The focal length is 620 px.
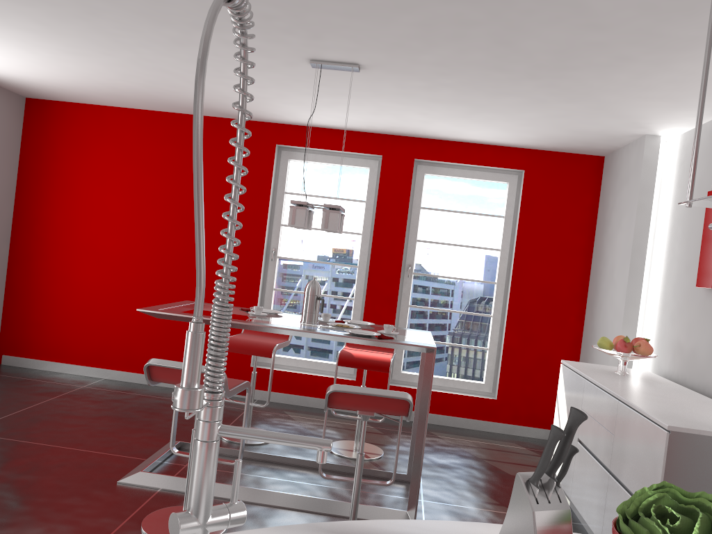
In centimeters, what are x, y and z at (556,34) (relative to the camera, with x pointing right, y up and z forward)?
(95, 111, 293)

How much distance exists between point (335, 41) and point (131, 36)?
1.29 meters

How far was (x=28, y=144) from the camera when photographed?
235 inches

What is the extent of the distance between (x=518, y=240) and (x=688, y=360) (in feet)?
6.46

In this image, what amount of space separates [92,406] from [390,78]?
344 cm

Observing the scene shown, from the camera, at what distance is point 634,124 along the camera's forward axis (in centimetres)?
437

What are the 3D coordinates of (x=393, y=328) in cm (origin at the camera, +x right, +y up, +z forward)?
(22, -37, 368)

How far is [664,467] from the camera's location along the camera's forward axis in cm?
263

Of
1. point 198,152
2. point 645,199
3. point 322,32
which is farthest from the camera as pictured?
point 645,199

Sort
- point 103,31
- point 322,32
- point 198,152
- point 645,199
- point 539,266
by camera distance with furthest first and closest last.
point 539,266 > point 645,199 > point 103,31 > point 322,32 > point 198,152

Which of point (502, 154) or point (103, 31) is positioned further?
point (502, 154)

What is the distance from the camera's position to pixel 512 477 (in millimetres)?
4428

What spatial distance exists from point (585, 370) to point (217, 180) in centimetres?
365

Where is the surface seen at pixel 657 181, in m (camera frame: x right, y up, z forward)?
(2.31, 0.66, 4.73)

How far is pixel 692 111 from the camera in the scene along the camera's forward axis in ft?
12.8

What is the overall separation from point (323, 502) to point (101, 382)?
3.18m

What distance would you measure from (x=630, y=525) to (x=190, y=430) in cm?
398

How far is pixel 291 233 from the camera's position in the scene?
590 cm

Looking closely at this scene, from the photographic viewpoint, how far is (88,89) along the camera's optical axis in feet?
17.4

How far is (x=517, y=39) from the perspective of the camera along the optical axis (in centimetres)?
305

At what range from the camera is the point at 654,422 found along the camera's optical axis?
2795 millimetres

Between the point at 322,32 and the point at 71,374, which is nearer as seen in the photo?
the point at 322,32

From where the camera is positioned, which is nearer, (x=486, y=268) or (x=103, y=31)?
(x=103, y=31)
